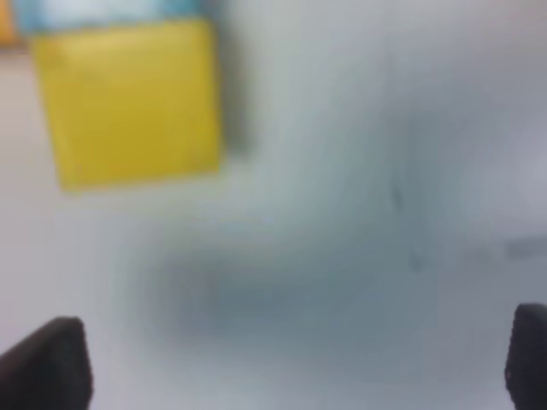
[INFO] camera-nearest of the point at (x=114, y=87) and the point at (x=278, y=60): the point at (x=114, y=87)
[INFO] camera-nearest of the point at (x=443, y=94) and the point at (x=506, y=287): the point at (x=443, y=94)
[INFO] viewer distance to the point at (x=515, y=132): 19 centimeters
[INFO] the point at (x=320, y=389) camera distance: 22 centimeters
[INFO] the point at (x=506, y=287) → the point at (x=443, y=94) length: 8 centimeters
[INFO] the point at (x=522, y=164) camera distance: 19 centimeters
